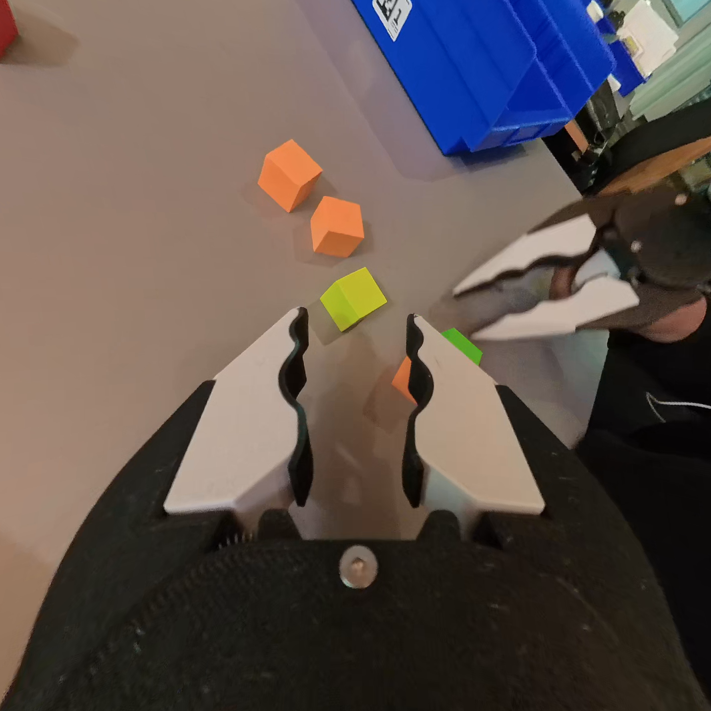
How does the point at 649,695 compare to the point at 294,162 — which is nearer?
the point at 649,695

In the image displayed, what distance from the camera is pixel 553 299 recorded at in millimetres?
273

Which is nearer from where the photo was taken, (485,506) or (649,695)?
(649,695)

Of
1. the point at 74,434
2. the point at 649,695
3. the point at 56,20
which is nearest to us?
the point at 649,695

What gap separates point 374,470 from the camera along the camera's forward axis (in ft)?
0.635

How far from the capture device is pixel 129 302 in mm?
157

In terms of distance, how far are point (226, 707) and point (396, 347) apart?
0.645 ft

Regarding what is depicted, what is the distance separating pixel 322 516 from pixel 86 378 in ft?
0.417

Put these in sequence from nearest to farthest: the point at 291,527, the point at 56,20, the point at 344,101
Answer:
the point at 291,527, the point at 56,20, the point at 344,101

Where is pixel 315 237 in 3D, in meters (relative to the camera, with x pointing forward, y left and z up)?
(0.210, 0.025, 0.078)

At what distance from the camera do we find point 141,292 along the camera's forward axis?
160mm

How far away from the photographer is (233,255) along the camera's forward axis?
0.187 m

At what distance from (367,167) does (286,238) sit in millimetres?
108

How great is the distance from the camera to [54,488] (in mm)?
129

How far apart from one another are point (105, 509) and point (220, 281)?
138mm

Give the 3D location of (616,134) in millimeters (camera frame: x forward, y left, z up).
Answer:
(3372, -2866, 2431)

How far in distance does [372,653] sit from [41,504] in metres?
0.147

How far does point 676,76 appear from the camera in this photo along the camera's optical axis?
166.62 inches

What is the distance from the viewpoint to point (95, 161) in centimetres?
16.5

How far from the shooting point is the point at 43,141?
156 mm

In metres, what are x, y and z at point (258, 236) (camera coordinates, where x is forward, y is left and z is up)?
(0.197, 0.059, 0.073)

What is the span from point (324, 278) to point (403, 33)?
0.259 m

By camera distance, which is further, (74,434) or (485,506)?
(74,434)
